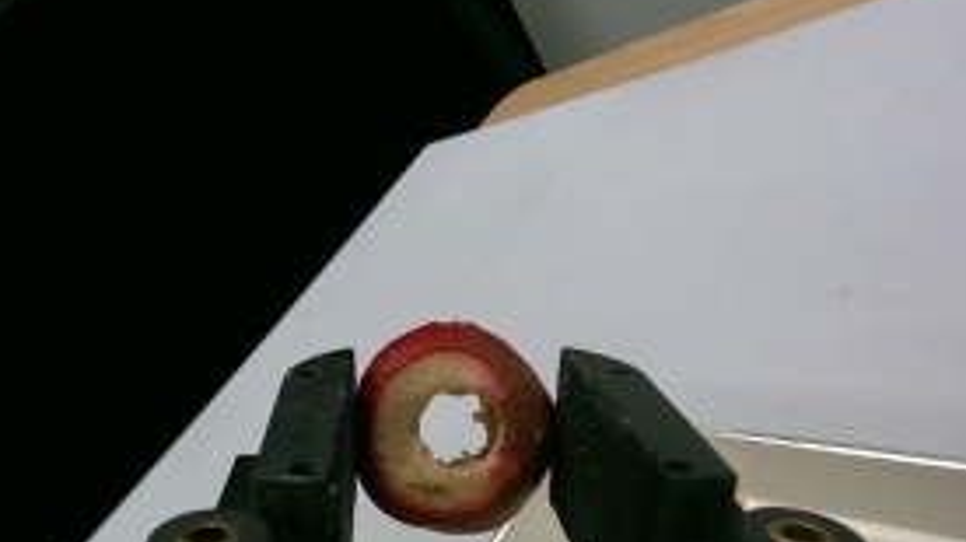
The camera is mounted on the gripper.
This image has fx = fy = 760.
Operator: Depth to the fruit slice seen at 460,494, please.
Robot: 8.5 cm
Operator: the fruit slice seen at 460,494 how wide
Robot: 2.2 cm
